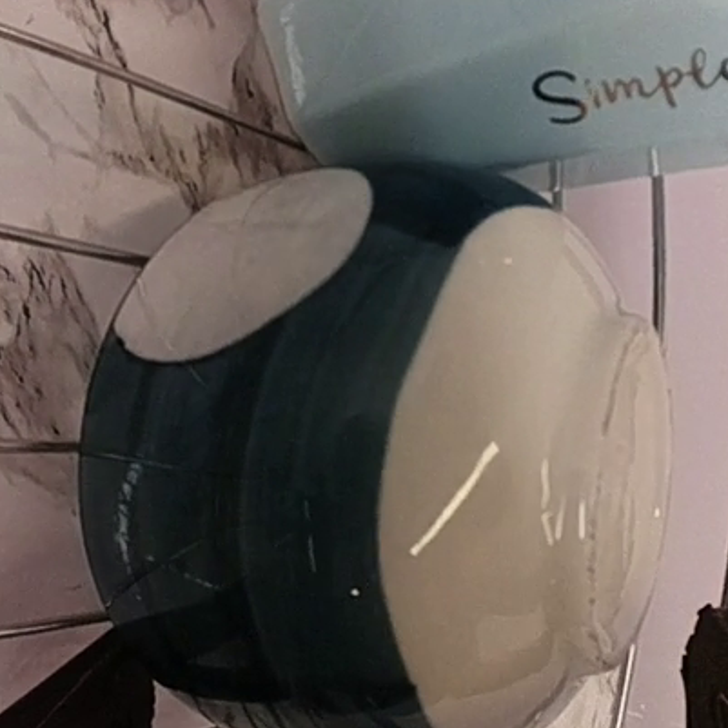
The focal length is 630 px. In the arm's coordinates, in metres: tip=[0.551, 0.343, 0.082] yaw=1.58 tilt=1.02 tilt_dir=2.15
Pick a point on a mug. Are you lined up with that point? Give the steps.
Mug: at (619, 46)
Spot straight below the gripper: (416, 665)
Gap right in the picture ≈ 0.006 m
Gap up in the picture ≈ 0.095 m
Picture right, in the arm's axes = (cos(yaw), sin(yaw)) = (cos(1.58), sin(1.58)) = (-0.009, 1.000)
Picture up, in the arm's axes = (-sin(yaw), cos(yaw)) = (-1.000, -0.009)
Move = gap right × picture right + gap up × picture up = 0.006 × (-0.009, 1.000) + 0.095 × (-1.000, -0.009) = (-0.095, 0.005) m
New position = tip + move = (0.551, 0.343) + (-0.095, 0.005) = (0.456, 0.348) m
Distance to move = √((-0.095)² + 0.005²) = 0.095 m
Lined up (within 0.02 m)? 0.095 ≥ 0.02, so no
